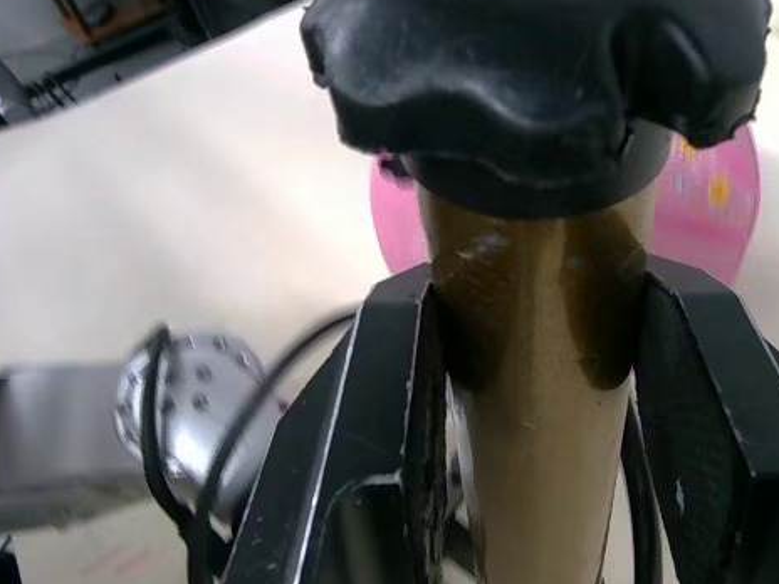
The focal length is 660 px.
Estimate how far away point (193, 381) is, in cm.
25.9
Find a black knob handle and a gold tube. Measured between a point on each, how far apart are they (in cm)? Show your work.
Black knob handle: at (512, 41), depth ~ 5.9 cm
Gold tube: at (539, 292), depth ~ 7.5 cm
Difference across the image ~ 2.4 cm
Depth difference = 7.5 - 5.9 = 1.6 cm
Straight-line distance = sqrt(difference across the image**2 + depth difference**2) = sqrt(2.4**2 + 1.6**2) = 2.9 cm
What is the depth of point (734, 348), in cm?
6.7
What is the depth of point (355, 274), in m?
0.406
